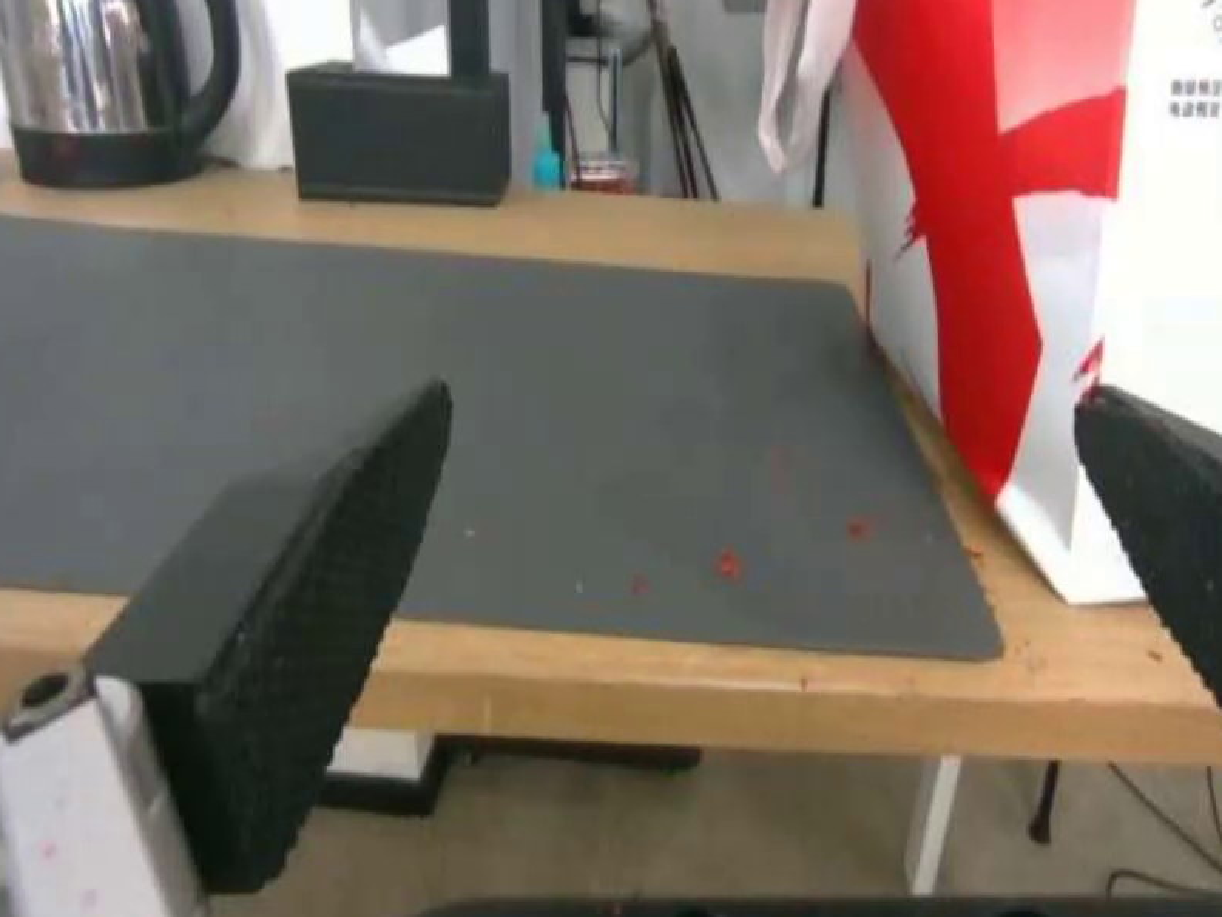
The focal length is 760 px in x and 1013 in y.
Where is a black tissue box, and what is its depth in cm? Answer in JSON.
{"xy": [375, 135], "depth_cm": 76.5}
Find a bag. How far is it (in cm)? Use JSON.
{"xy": [1142, 81], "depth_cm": 27.9}
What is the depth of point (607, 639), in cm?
28.9
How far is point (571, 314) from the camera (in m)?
0.558
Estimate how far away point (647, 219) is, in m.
0.806
